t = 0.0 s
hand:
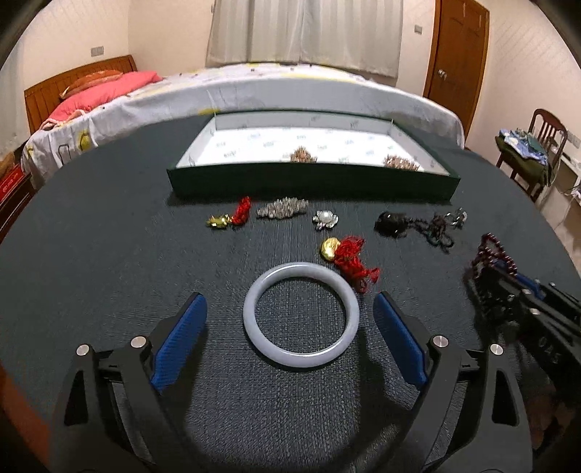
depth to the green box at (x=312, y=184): 8 in
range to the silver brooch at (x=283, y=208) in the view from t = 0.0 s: 8 in
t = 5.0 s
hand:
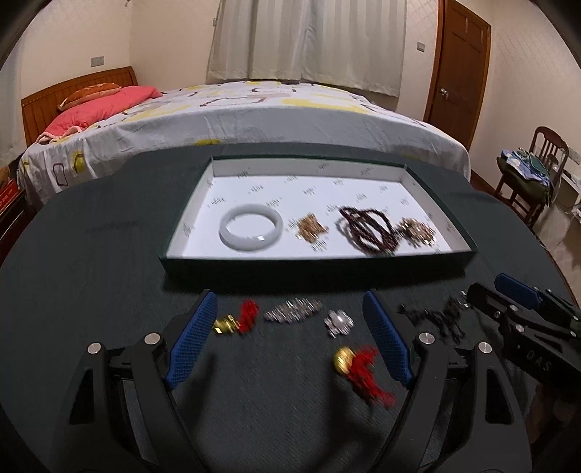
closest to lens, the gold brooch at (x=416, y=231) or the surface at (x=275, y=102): The gold brooch at (x=416, y=231)
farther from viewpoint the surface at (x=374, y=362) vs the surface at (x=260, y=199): The surface at (x=260, y=199)
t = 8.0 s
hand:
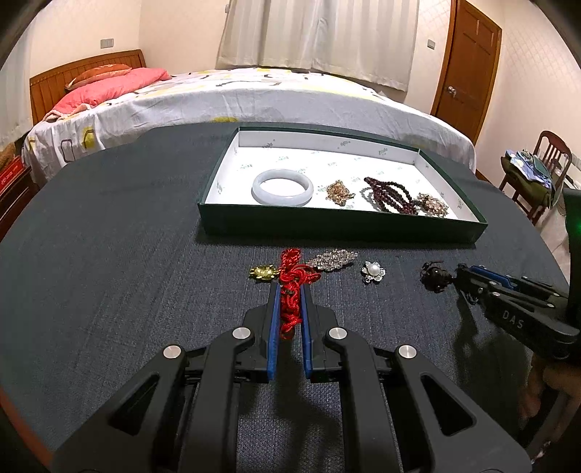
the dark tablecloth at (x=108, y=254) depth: 6 in
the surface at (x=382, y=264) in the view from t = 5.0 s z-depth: 7 in
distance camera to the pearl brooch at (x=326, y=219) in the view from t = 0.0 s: 7 in
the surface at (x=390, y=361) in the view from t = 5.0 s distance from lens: 3 in
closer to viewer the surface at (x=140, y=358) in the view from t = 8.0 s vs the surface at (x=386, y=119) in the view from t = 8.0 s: The surface at (x=140, y=358) in the view from t = 8.0 s
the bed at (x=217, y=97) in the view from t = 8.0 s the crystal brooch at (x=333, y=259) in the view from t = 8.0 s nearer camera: The crystal brooch
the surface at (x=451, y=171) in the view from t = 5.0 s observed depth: 21 in
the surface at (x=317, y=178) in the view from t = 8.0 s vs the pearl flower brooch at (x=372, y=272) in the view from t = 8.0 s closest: The pearl flower brooch at (x=372, y=272) in the view from t = 8.0 s
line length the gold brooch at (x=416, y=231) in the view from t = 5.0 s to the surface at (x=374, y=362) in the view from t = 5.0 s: 7 in
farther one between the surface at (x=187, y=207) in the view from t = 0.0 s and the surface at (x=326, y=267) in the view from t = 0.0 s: The surface at (x=187, y=207) in the view from t = 0.0 s
